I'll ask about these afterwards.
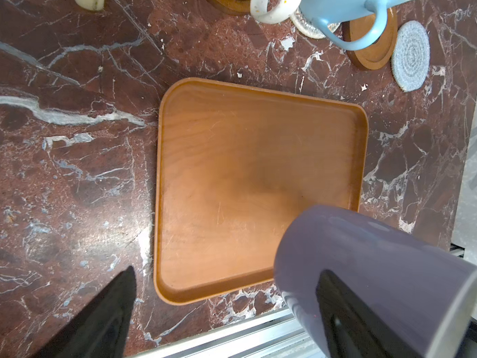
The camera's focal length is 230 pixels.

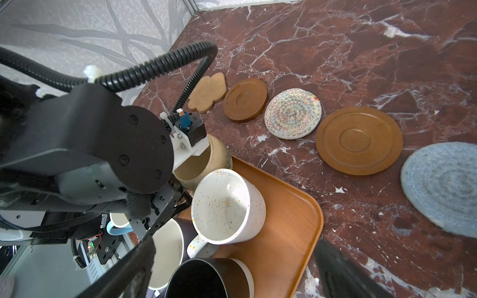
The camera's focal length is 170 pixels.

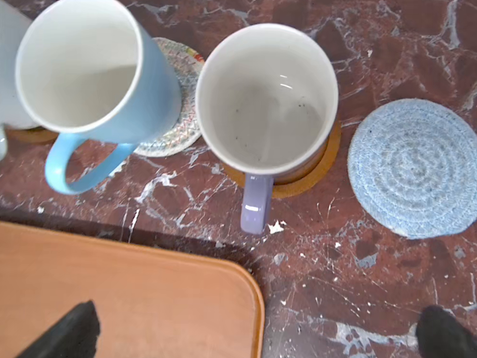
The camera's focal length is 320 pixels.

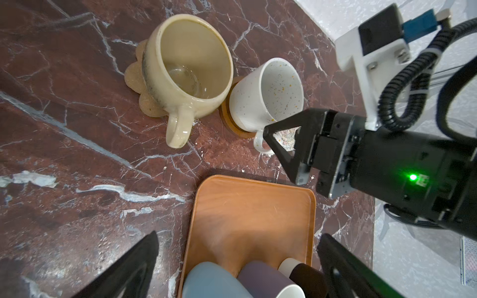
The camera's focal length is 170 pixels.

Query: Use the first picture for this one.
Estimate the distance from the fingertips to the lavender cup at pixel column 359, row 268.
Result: 8.5 cm
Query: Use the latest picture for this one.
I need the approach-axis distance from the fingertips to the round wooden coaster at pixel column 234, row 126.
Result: 22.3 cm
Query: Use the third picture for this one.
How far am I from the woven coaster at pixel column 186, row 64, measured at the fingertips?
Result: 24.3 cm
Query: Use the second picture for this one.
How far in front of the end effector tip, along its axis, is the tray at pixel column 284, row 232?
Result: 11.6 cm
